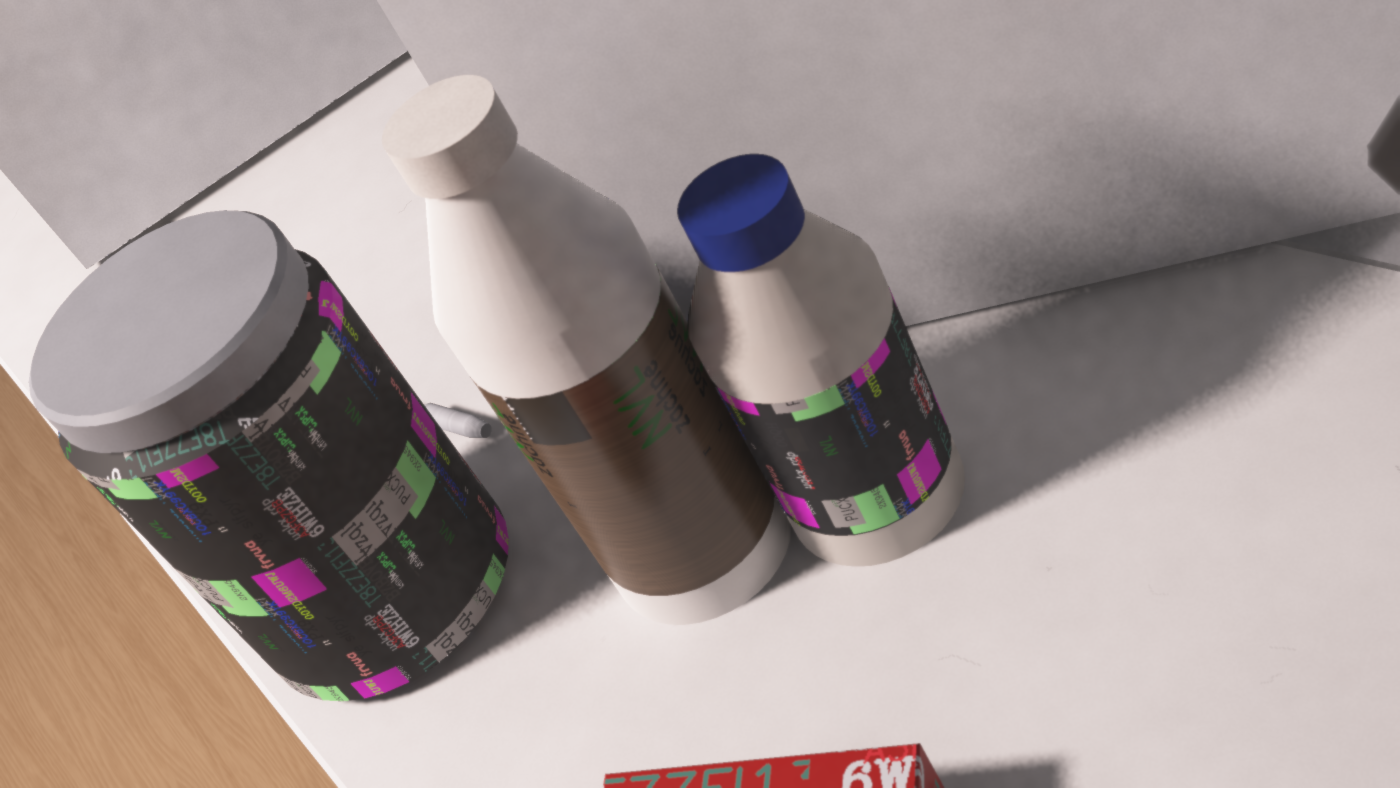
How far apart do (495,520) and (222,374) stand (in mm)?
124

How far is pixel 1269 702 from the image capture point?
16.47 inches

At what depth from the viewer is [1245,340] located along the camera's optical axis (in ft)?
1.632

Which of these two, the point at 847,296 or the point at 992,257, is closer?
the point at 847,296

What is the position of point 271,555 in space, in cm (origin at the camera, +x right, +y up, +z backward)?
(-12.0, -4.5, -47.7)

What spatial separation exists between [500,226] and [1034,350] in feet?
0.628

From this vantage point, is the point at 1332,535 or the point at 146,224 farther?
the point at 146,224

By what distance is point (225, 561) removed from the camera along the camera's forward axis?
478 mm

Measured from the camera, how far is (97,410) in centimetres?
44.5

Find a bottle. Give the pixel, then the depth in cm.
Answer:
[816,367], 43.7 cm

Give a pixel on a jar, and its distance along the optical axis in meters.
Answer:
(272,454), 0.458 meters

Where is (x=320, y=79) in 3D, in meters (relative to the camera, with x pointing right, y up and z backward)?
(-0.174, 0.144, -0.780)

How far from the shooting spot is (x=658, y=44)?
0.476 m

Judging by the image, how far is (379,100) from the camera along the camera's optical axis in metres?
0.784

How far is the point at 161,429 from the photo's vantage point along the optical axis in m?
0.445

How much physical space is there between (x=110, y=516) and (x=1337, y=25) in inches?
57.91

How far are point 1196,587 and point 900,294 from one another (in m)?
0.141

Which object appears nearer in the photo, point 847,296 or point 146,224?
point 847,296

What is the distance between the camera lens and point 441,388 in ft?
2.047
